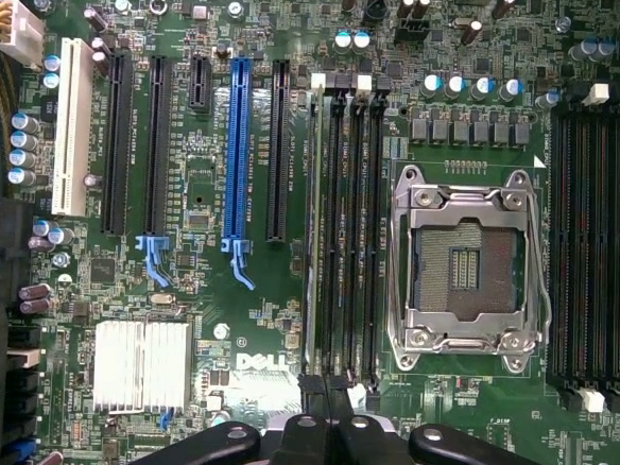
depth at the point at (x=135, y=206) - 212 mm.
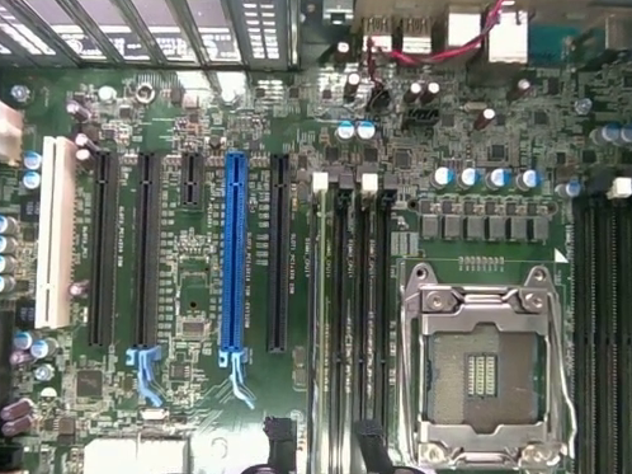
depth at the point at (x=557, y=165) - 245 mm.
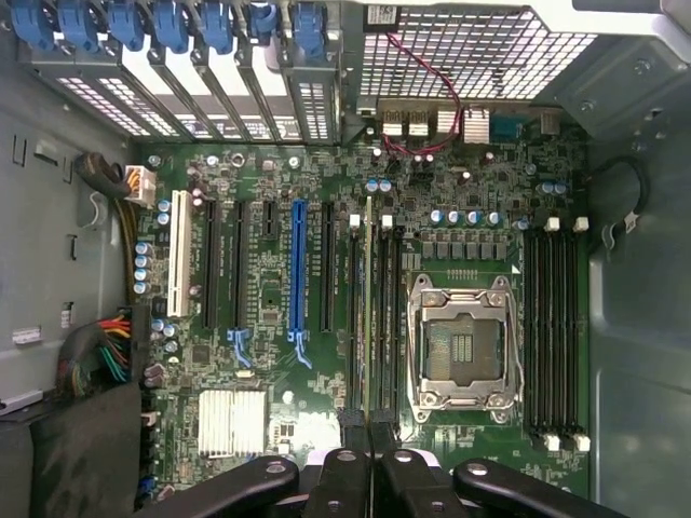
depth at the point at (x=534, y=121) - 293 mm.
